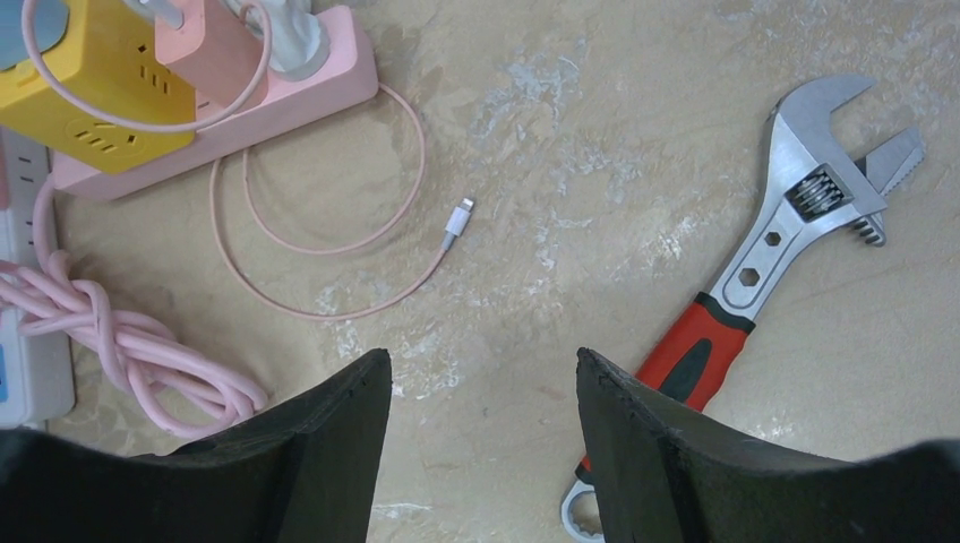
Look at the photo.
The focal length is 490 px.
**Question:** Rotate the picture 270 degrees clockwise. Does the white power strip at (37, 398) end up above or below the pink power block at (298, 102)?
**Answer:** below

**Question:** From the camera's viewpoint, on which side of the white power strip at (37, 398) is the pink power block at (298, 102) not located: left or right?
**Answer:** left

**Question:** If the photo is revealed on screen with an upward wipe, which of the pink power block at (298, 102) or the white power strip at (37, 398) shows up first?
**Answer:** the white power strip

